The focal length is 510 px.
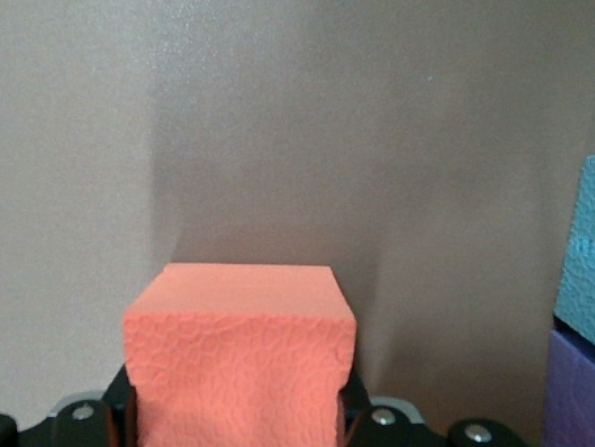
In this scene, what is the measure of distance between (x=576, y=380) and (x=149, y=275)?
14.8 centimetres

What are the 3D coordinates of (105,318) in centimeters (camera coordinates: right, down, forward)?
(-7.1, 3.5, 18.6)

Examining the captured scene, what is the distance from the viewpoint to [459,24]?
0.578 ft

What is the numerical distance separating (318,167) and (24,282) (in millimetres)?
116

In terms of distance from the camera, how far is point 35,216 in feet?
0.591

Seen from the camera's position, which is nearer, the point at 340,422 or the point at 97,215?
the point at 340,422

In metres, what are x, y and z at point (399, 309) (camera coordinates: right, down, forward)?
(0.037, 0.031, 0.189)

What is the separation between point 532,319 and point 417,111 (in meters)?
0.088

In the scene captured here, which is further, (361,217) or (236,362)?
(361,217)

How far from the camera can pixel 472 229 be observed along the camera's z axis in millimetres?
186

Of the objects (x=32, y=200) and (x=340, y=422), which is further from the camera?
(x=32, y=200)

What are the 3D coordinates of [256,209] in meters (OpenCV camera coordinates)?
(-0.015, -0.005, 0.183)

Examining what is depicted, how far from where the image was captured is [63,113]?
176 millimetres

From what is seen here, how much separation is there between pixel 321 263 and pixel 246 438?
7.2 centimetres

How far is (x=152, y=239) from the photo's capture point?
0.600ft

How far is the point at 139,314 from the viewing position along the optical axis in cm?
12.3

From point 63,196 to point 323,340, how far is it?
0.368 feet

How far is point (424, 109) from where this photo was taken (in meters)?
0.180

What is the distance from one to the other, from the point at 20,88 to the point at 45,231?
0.172 feet

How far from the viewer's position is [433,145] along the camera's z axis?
0.596 ft

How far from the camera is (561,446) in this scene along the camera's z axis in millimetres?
177
